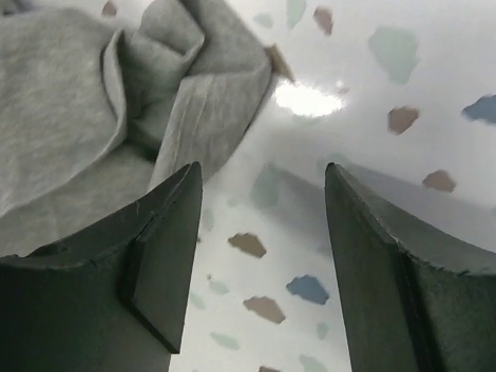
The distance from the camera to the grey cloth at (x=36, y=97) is 160 mm.
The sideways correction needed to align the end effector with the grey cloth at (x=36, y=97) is 88 mm to the left.
